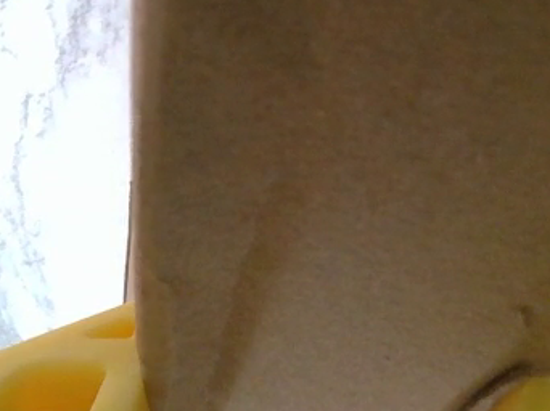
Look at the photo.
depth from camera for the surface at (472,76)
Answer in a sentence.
It's roughly 4.8 centimetres from the lens.

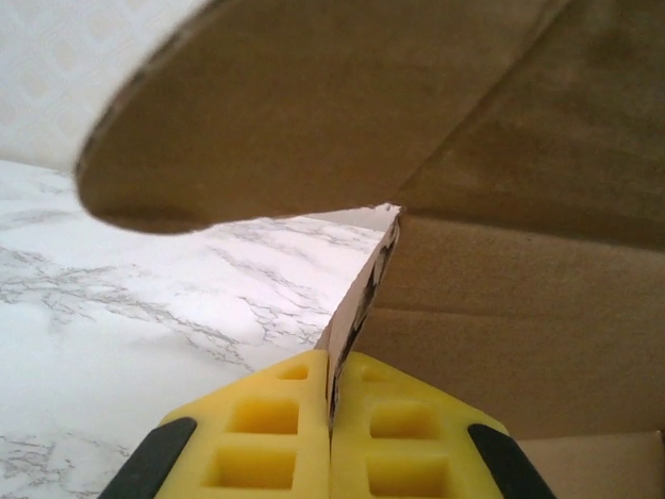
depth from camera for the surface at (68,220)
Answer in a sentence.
It's roughly 37.7 centimetres from the lens.

